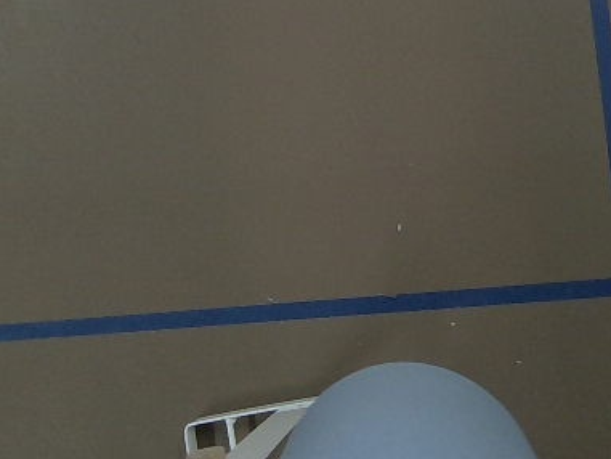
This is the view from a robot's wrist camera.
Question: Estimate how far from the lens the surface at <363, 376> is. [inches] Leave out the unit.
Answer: 7.3

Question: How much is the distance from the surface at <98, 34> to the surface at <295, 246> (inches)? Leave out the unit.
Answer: 7.3

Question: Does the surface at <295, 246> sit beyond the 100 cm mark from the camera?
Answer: Nope.

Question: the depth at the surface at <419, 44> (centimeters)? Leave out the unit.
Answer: 43.2

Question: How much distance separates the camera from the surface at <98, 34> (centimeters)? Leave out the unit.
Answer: 47.2

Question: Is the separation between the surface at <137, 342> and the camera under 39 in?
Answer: Yep.

